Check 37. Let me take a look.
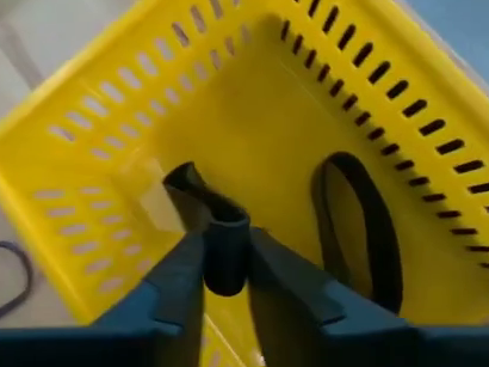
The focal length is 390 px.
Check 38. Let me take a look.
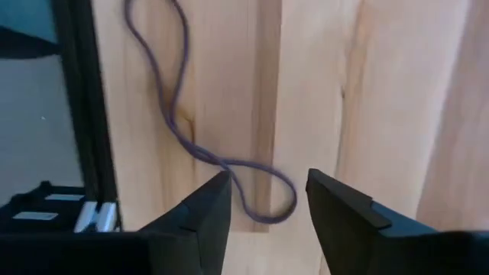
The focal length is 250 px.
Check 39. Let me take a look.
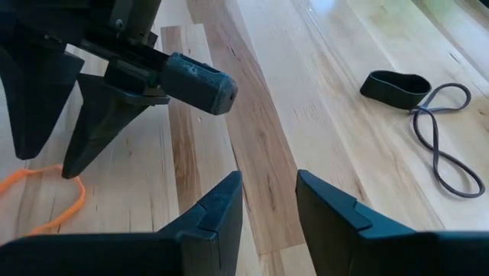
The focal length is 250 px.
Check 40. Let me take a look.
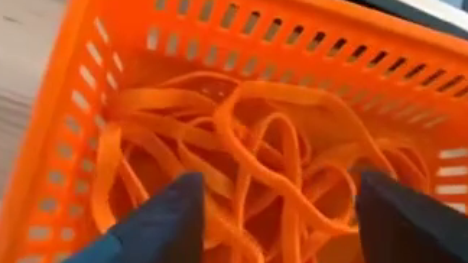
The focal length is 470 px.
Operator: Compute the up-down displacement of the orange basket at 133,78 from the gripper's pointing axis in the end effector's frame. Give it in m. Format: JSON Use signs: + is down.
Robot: {"down_m": -0.008}
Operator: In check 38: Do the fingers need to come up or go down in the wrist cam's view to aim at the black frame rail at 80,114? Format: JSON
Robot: {"answer": "up"}
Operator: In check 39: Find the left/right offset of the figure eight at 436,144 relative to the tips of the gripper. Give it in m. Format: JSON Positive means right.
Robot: {"right_m": 0.143}
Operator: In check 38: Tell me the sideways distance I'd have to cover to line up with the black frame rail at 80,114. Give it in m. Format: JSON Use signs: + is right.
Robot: {"right_m": -0.104}
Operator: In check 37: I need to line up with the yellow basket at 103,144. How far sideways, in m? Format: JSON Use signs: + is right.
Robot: {"right_m": -0.043}
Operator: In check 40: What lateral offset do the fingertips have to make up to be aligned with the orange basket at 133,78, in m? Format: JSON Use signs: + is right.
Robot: {"right_m": -0.049}
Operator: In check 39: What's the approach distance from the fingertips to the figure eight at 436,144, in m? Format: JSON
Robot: {"answer_m": 0.093}
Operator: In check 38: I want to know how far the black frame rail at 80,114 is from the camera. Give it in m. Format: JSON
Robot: {"answer_m": 0.136}
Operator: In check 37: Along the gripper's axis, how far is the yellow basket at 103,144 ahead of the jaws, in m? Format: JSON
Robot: {"answer_m": 0.042}
